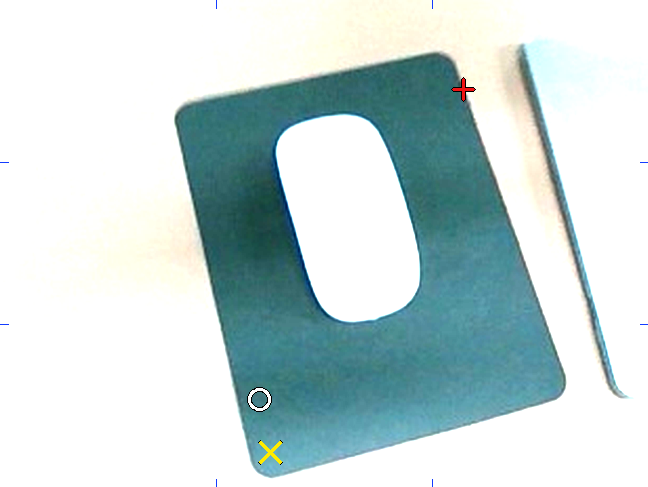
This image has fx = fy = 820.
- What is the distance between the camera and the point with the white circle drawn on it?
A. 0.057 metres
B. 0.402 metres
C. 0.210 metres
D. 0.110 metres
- B. 0.402 metres
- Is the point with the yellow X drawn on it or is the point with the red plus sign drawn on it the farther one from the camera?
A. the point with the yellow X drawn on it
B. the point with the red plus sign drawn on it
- B. the point with the red plus sign drawn on it
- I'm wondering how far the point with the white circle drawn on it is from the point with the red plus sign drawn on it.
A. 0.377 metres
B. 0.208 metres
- B. 0.208 metres
